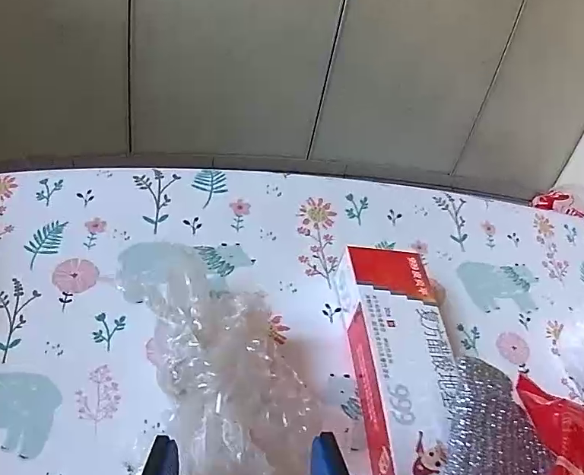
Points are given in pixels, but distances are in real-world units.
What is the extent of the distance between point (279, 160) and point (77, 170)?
854 millimetres

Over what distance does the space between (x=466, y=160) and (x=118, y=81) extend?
856mm

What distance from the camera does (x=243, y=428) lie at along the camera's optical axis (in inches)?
5.09

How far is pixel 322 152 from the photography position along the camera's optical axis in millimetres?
1088

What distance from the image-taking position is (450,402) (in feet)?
0.559

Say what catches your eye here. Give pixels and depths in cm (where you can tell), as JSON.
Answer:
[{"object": "crumpled clear bubble wrap", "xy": [229, 393]}, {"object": "floral tablecloth", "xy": [39, 286], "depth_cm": 19.6}, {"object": "red-and-white box", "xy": [396, 362], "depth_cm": 17.9}]

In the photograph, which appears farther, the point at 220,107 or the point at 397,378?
the point at 220,107

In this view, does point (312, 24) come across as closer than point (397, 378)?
No

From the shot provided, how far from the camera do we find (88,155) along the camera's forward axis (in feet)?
3.154

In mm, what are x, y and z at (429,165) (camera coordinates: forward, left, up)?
(1168, -352, 193)

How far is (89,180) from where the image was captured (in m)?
0.243

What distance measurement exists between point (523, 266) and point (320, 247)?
0.464ft

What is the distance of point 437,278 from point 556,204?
0.907 meters

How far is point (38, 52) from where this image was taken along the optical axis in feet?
2.514

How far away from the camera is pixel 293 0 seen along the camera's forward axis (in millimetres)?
822

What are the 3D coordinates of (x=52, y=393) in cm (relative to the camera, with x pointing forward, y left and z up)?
(16.2, 9.5, -5.9)

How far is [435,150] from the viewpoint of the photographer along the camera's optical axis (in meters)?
1.134

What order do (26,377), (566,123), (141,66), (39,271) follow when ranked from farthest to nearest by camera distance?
(566,123), (141,66), (39,271), (26,377)
